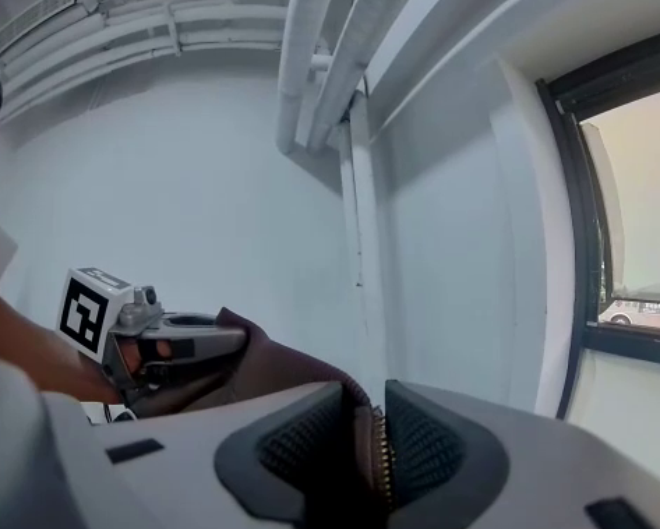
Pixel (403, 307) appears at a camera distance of 42.0 inches.
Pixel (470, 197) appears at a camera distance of 23.3 inches.
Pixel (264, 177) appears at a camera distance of 51.8 inches.
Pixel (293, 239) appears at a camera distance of 52.7 inches.
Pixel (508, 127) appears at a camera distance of 15.9 inches.
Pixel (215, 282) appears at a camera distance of 47.6 inches.
